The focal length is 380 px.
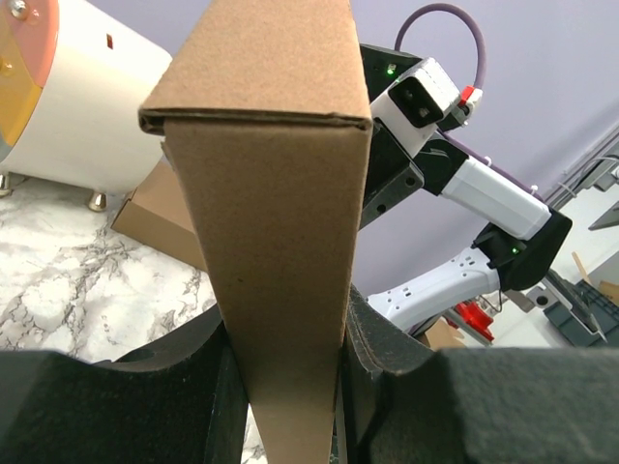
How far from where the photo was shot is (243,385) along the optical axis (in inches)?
4.29

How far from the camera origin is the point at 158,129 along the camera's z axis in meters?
0.053

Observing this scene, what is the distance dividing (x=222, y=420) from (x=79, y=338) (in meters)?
0.413

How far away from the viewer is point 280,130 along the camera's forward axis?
5.2 centimetres

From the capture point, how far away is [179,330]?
9.1 centimetres

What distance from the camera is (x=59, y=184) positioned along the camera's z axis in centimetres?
57.7

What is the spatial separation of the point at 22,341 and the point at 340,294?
424 millimetres

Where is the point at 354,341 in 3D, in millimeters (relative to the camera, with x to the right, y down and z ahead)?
(9, 23, 85)

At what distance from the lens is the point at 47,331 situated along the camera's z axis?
0.394 m

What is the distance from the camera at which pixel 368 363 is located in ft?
0.218

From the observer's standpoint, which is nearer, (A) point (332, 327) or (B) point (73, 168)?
(A) point (332, 327)

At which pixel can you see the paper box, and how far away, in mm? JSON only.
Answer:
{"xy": [272, 194], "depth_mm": 60}

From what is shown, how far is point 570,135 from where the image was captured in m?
0.765

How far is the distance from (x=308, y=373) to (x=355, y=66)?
0.079m

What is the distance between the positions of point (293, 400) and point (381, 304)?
18.51 inches

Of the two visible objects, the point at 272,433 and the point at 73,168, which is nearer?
the point at 272,433

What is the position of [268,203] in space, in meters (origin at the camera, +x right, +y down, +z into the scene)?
(-0.007, -0.005, 0.061)
